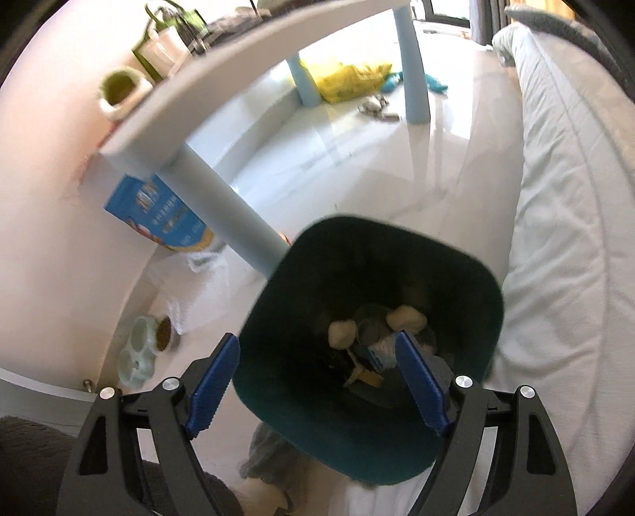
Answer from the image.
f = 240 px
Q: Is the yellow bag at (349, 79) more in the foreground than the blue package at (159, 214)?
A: no
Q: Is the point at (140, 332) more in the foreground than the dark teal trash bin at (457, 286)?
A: no
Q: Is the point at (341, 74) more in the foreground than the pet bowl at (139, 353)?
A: no
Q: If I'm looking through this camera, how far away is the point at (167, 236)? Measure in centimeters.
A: 55.6 cm
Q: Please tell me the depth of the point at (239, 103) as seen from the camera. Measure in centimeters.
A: 68.9 cm
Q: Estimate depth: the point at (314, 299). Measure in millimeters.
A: 326 mm
